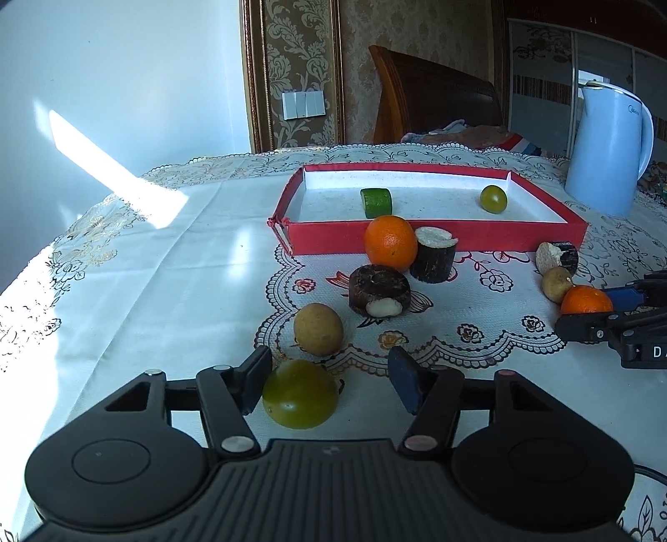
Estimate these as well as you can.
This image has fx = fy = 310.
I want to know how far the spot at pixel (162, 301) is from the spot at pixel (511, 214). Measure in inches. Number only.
15.3
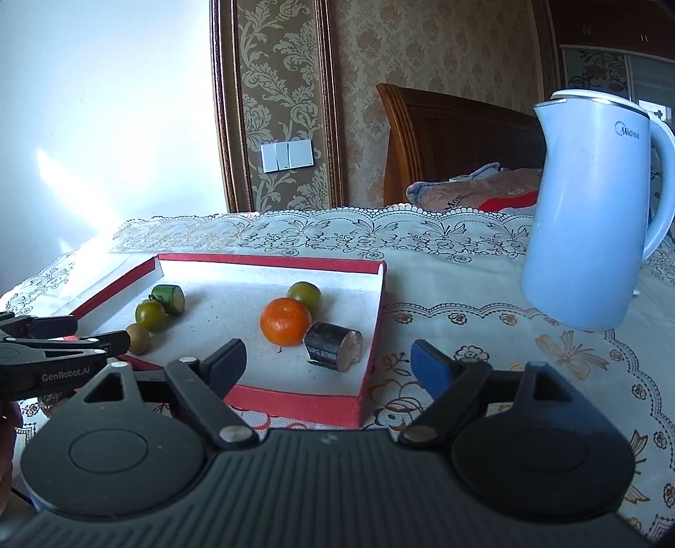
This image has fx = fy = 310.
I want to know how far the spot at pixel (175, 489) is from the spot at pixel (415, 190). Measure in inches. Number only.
45.5
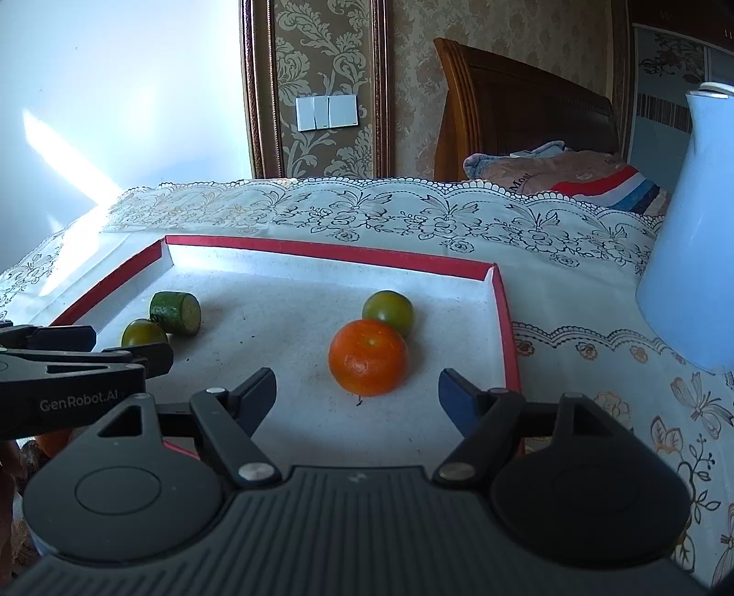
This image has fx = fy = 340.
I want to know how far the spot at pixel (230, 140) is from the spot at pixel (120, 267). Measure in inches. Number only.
23.9
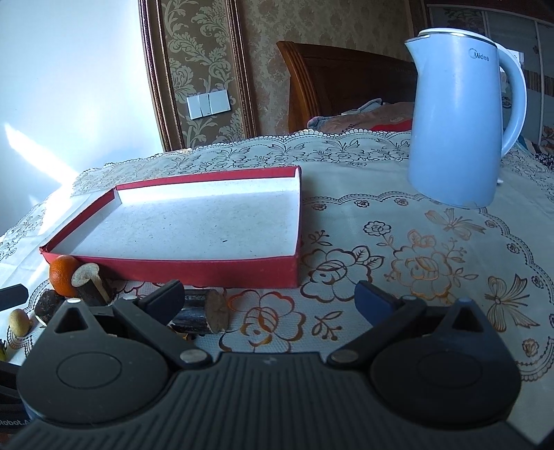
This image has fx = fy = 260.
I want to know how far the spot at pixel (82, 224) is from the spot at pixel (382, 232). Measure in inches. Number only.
15.7
